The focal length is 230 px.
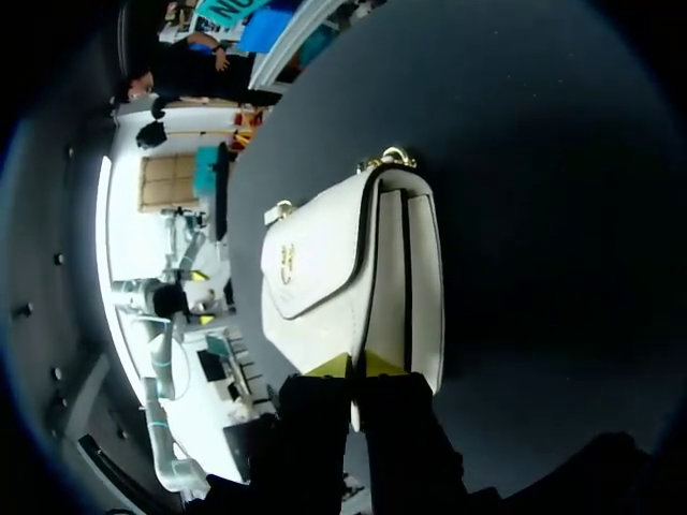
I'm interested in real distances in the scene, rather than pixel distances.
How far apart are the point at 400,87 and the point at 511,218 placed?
130 millimetres

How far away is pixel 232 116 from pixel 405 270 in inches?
153.58

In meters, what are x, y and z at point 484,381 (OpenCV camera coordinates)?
(0.082, 0.073, 0.114)

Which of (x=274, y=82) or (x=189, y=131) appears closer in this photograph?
(x=274, y=82)

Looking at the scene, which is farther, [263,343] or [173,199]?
[173,199]

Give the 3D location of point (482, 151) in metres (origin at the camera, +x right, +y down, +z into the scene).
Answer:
(0.072, -0.065, 0.103)

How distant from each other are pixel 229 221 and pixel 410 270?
82.8cm

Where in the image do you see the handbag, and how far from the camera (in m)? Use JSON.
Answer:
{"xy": [323, 279], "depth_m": 0.118}

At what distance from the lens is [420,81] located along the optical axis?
4.80 inches

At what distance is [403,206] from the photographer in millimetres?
122

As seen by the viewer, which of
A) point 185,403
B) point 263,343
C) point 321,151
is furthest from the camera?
point 185,403

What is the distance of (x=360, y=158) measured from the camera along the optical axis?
18.2cm

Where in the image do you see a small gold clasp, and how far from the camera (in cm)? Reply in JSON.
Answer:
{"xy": [288, 258], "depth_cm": 15.5}

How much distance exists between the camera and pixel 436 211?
0.442ft

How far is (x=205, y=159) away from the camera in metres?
1.151

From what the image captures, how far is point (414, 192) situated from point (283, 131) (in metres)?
0.296

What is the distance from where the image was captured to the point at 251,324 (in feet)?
1.962

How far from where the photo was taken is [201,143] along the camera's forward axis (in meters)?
2.370

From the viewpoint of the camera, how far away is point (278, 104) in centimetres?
33.1
